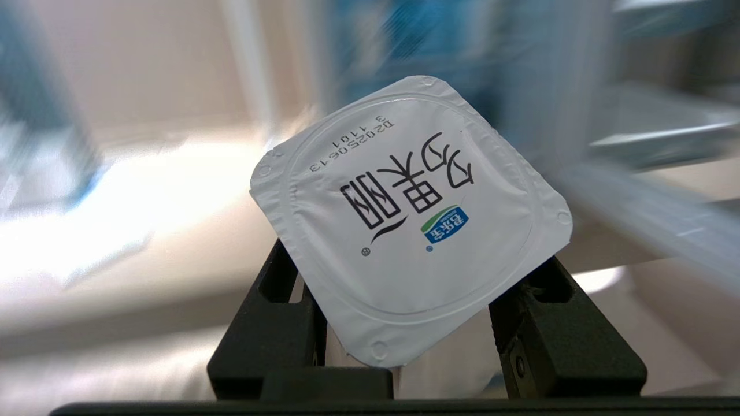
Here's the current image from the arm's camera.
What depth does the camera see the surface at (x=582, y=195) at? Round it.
52 centimetres from the camera.
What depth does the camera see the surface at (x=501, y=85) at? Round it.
66 centimetres from the camera.
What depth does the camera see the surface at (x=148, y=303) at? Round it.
48 centimetres from the camera.
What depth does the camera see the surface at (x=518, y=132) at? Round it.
65 centimetres from the camera.
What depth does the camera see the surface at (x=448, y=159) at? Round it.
10 centimetres from the camera.
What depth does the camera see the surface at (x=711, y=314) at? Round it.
81 centimetres from the camera.
